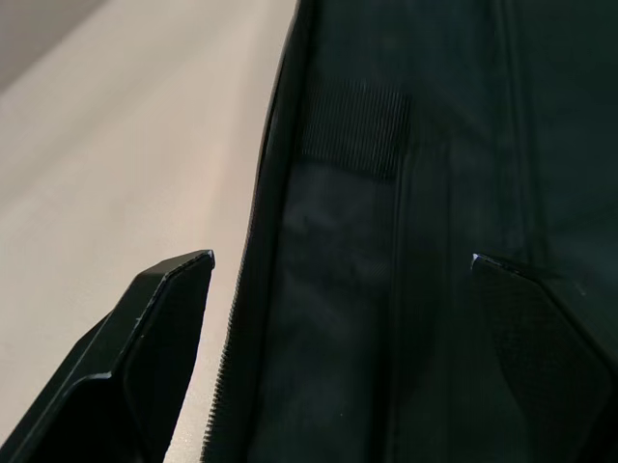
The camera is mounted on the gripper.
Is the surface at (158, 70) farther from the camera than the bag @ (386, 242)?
yes

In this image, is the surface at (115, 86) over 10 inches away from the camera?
no

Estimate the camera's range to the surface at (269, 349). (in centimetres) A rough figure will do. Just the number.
12

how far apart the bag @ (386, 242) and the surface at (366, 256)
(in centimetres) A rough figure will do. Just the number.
1

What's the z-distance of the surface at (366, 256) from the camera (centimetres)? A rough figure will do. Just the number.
13

